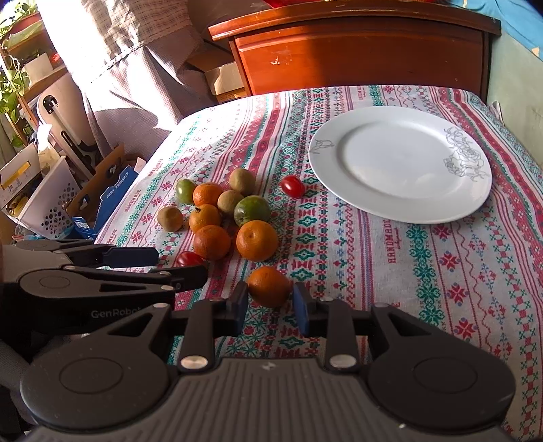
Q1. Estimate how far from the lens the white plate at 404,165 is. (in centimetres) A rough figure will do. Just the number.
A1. 23

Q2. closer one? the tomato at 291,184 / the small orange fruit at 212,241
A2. small orange fruit

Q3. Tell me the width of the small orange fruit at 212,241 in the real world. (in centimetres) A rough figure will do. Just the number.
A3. 3

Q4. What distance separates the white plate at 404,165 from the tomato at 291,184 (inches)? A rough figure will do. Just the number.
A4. 5

